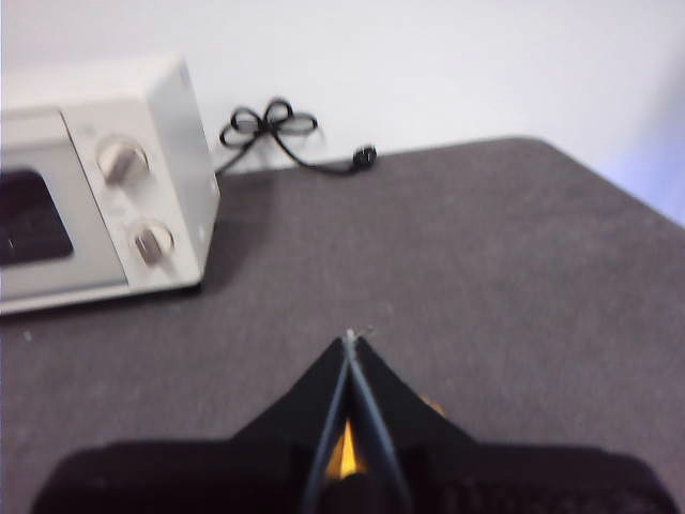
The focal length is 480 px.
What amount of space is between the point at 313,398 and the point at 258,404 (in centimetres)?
28.2

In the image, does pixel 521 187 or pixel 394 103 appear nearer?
pixel 521 187

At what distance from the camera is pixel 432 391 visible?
0.357 metres

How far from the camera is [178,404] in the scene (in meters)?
0.363

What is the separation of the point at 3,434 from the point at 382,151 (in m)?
0.628

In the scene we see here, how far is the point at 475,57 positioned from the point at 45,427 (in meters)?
0.721

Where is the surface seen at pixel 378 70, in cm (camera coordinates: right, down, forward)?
(4.2, -28.3, 73.8)

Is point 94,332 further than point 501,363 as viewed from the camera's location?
Yes

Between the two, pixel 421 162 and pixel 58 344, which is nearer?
pixel 58 344

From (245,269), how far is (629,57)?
2.336ft

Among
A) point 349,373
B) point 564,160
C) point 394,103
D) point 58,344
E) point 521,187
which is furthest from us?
point 394,103

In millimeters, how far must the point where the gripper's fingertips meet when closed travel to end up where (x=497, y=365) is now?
272

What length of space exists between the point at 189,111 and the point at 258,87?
230 millimetres

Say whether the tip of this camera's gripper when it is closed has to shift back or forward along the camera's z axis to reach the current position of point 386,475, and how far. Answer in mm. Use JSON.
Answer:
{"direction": "back", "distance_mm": 53}

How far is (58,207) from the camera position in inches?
15.71

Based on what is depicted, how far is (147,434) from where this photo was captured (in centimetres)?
34.1

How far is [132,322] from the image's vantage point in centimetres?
45.3

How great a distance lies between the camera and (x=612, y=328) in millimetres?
399

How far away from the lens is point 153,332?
0.438m

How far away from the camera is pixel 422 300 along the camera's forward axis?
451 millimetres

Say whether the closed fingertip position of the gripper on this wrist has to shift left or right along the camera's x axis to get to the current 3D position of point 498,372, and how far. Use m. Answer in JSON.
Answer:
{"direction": "right", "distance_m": 0.112}

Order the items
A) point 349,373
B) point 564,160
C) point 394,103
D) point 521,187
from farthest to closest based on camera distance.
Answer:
point 394,103 → point 564,160 → point 521,187 → point 349,373

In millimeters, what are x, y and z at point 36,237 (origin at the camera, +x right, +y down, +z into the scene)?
(-266, -15, 410)

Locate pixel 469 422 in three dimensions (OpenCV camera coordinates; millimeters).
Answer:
(81, 114, 330)

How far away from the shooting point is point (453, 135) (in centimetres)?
81.0

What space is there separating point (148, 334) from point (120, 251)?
0.078 metres

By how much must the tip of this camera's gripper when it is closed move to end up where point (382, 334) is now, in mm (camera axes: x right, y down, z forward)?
(27, 42, 281)
